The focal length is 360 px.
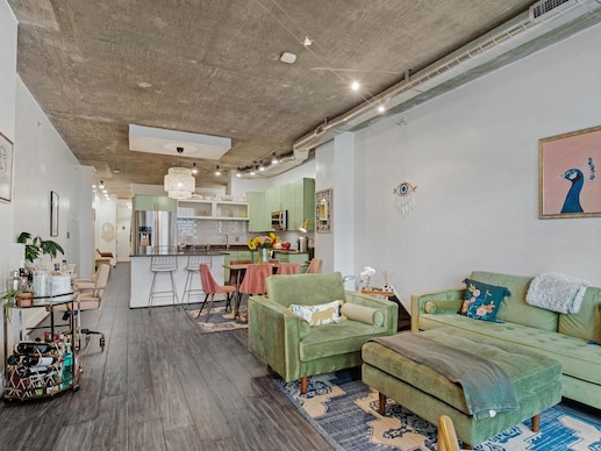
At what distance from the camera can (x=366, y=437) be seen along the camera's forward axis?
2336 mm

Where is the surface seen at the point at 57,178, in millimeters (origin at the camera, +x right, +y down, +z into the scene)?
(-4448, -859, 6898)

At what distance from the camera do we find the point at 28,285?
10.6 ft

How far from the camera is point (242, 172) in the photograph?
10.1 metres

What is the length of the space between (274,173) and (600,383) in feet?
27.8

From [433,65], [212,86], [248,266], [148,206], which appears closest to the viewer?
[433,65]

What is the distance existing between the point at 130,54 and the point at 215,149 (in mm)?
3160

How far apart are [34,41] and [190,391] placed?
12.2 feet

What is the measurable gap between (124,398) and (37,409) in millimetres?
585

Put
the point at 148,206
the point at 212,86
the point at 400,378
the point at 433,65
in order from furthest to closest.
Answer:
1. the point at 148,206
2. the point at 212,86
3. the point at 433,65
4. the point at 400,378

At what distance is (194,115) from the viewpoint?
5.79 meters

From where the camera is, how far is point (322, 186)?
22.5 ft

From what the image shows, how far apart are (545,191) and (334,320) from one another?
2498 millimetres

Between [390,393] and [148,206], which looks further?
[148,206]

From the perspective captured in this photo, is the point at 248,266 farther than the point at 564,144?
Yes

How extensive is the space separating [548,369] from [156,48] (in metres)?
4.44

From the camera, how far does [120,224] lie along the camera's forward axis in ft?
55.6

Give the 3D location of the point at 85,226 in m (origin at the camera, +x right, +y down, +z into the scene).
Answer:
(-5.59, 0.03, 9.72)

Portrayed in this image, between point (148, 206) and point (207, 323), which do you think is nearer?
point (207, 323)

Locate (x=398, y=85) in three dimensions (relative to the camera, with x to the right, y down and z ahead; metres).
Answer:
(1.21, -1.71, 4.34)

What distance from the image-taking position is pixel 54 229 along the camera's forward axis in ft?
20.8

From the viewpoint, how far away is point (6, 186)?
128 inches

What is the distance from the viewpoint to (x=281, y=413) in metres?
2.70
